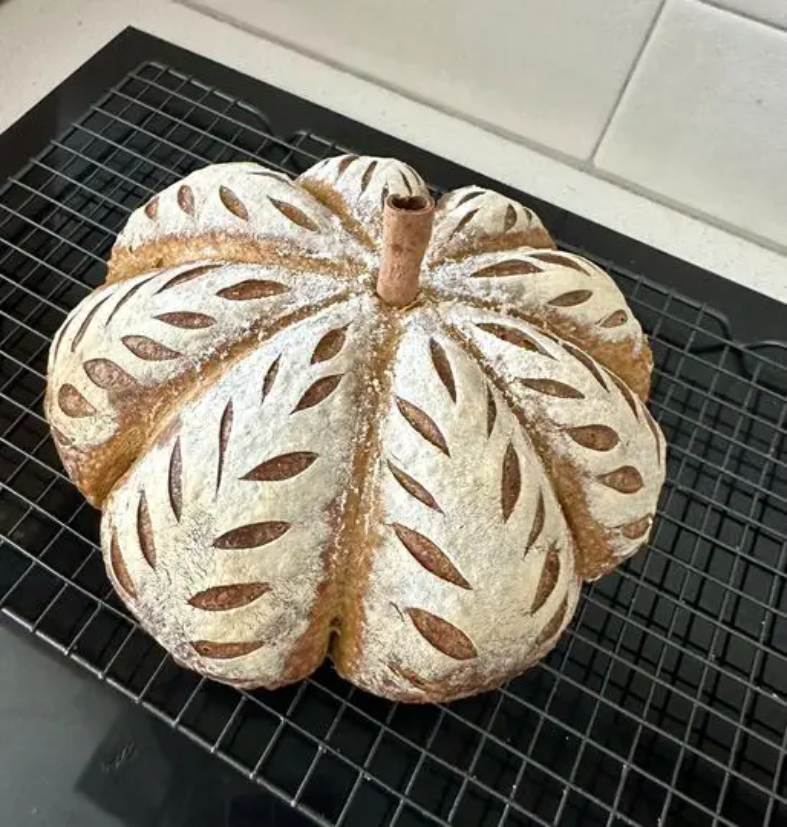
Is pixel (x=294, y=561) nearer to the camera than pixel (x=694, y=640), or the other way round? Pixel (x=294, y=561).
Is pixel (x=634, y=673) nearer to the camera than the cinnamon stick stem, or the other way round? The cinnamon stick stem.
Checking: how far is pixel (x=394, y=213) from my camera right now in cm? 52.6 cm.
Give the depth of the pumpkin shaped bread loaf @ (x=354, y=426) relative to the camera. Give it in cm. 55.5 cm.
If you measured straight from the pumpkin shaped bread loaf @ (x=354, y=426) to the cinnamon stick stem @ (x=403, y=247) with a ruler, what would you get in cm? 6.7 cm.
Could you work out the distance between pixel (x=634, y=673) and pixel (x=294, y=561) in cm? 17.1 cm.
